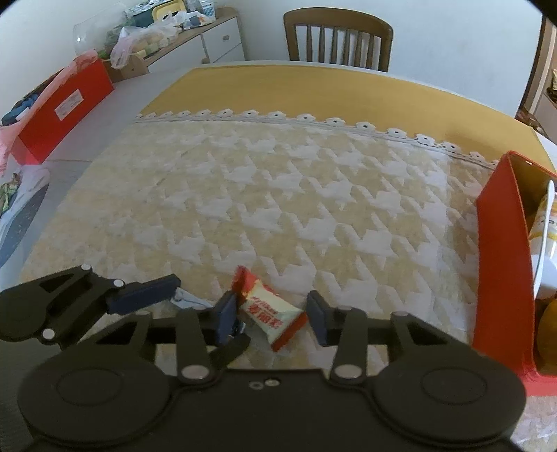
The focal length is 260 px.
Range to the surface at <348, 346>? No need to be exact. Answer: 7 centimetres or so.
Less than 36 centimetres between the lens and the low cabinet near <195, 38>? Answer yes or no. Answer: no
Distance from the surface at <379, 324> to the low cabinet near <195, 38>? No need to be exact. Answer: About 91 centimetres, straight-line.
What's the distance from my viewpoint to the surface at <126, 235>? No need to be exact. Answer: Estimated at 22 centimetres.
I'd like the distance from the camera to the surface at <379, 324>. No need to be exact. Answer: Depth: 9 centimetres.
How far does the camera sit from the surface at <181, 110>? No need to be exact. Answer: 34 centimetres, roughly.
